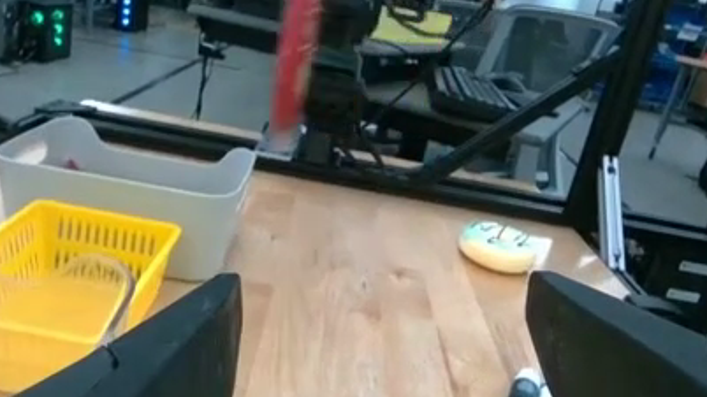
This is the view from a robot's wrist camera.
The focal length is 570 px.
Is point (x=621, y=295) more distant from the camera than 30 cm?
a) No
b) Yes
b) Yes
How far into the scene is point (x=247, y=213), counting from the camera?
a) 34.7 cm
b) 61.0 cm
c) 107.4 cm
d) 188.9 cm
b) 61.0 cm
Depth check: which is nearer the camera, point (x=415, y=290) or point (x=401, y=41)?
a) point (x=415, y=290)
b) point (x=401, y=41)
a) point (x=415, y=290)
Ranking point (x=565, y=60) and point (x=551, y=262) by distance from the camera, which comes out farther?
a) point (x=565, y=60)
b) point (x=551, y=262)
a) point (x=565, y=60)
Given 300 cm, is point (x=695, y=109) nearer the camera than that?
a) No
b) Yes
a) No
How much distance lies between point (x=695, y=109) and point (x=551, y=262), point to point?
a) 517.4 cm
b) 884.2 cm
a) 517.4 cm
